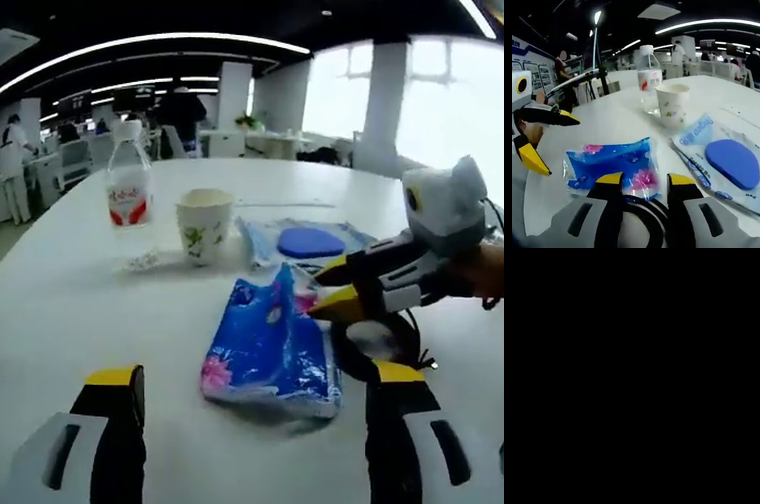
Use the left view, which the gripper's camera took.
Which would the camera see as farther away: the paper cup seen at (203,224) or the blue flowered tissue pack seen at (271,352)?
Answer:
The paper cup is further away.
need width of the paper cup seen at (203,224)
Answer:
Somewhere near 58 millimetres.
